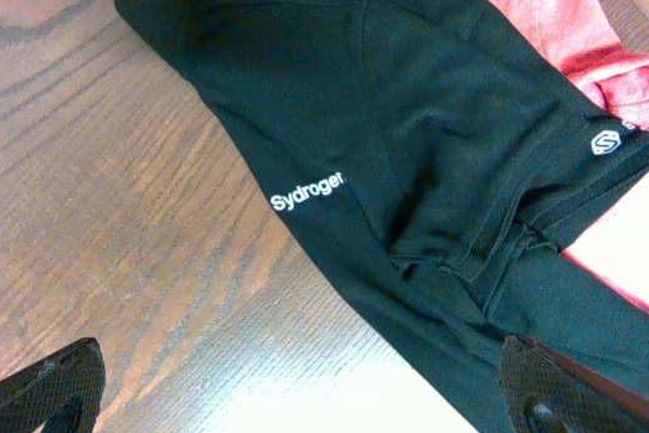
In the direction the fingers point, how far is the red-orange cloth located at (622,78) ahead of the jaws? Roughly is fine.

Roughly 24 cm.

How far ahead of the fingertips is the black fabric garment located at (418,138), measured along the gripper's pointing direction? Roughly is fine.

Roughly 22 cm.

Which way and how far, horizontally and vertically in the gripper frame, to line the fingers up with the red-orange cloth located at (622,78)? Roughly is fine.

Right 23 cm / up 5 cm.

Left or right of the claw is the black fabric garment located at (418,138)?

Right.

